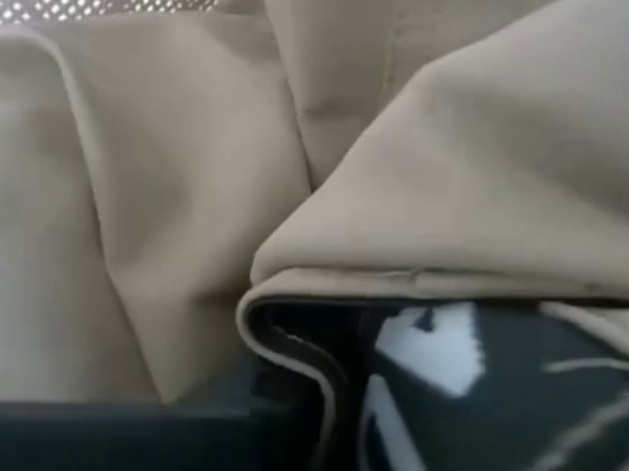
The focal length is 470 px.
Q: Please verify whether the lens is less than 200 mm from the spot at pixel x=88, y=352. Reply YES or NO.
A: YES
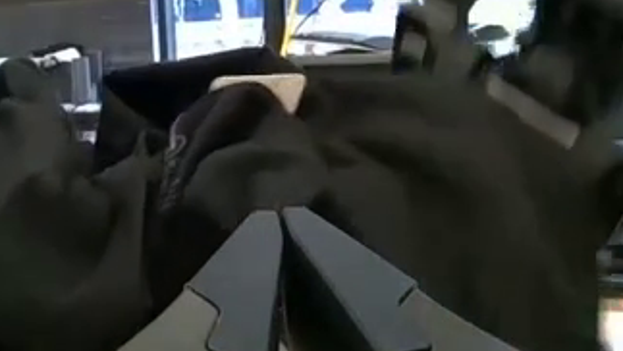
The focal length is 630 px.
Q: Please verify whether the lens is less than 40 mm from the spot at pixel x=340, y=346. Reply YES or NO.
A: NO
